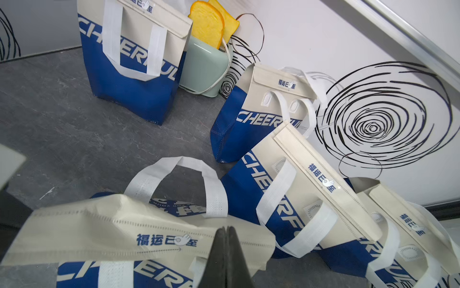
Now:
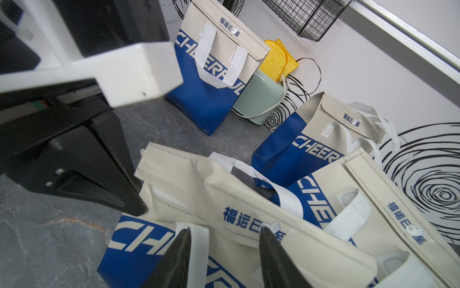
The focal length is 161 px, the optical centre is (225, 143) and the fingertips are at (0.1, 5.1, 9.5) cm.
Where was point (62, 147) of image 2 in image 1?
out of view
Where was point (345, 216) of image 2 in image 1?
[274, 185]
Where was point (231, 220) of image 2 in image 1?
[145, 243]
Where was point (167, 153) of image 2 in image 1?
[53, 216]
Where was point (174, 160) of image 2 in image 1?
[62, 221]
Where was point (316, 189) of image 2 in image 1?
[256, 162]
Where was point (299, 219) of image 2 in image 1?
[204, 227]
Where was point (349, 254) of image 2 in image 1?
[250, 241]
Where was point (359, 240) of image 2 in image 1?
[292, 197]
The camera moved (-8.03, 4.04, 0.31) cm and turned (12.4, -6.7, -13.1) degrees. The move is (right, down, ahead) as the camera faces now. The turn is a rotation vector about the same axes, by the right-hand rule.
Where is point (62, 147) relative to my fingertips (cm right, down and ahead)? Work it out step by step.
Match in image 1: out of view, so can't triangulate
Depth by eye ~ 9.0 cm
Right of the camera = (x - centre x) * depth / focal length = (62 - 225) * 9.0 / 161 = -9.1 cm
Down from the camera = (y - centre y) * depth / focal length = (147 - 143) * 9.0 / 161 = 0.2 cm
From the fingertips = (right, down, depth) - fingertips = (-9.1, 0.2, 9.0) - (0.1, 5.1, 9.5) = (-9.2, -4.9, -0.5) cm
Between the fingers? no
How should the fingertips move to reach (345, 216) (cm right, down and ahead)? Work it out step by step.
Match in image 1: (274, 185)
Lens distortion: small
Corrected for the turn = (274, 185) rotated by (-12.4, 6.7, 13.1) degrees = (284, 242)
Shift in x = 284 - 345 = -61 px
Pixels from centre = 284 - 225 = 59 px
Depth = (focal length * move right - pixels from centre * move ahead) / shift = (161 * (-8.03) - 59 * 0.31) / (-61) = (-1292.83 - 18.29) / (-61) = -1311.12 / (-61) = 21.5 cm
Right of the camera ~ 16.1 cm
Down from the camera ~ 9.1 cm
From the fingertips = (right, down, depth) - fingertips = (16.1, 9.1, 21.5) - (0.1, 5.1, 9.5) = (16.0, 4.0, 12.0) cm
Between the fingers? no
